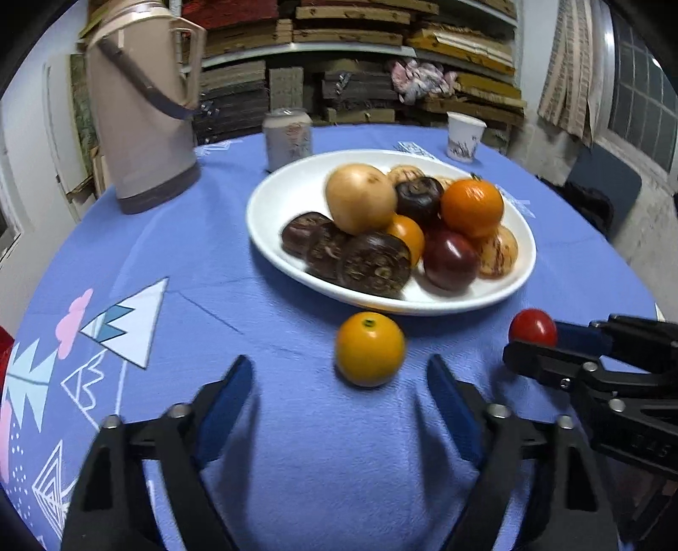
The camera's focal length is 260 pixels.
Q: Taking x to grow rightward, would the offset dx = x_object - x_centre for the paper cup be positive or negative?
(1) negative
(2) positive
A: 2
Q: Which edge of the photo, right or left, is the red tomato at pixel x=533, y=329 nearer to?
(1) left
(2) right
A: 2
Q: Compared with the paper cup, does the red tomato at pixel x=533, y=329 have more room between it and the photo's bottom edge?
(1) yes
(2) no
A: 2
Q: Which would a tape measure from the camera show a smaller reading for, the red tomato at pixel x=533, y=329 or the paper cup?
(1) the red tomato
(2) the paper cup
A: 1
